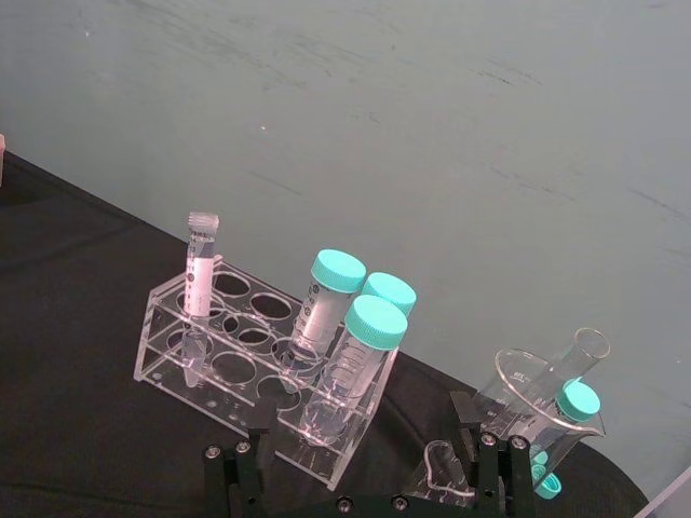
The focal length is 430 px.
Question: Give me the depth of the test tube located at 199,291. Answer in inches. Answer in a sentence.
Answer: From where the picture was taken, the test tube located at 199,291 is about 10.9 inches away.

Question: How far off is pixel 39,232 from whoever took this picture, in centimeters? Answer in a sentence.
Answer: Measured from the camera, pixel 39,232 is 40.6 centimeters away.

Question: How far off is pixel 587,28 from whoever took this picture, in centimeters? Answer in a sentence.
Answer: Pixel 587,28 lies at roughly 57.0 centimeters from the camera.

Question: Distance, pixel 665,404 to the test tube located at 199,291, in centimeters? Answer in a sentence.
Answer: The Euclidean distance from pixel 665,404 to the test tube located at 199,291 measures 79.2 centimeters.

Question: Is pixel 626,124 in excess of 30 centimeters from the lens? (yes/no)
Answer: Yes.

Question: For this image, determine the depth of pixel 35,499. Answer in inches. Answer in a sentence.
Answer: In this image, the depth of pixel 35,499 is roughly 9.2 inches.

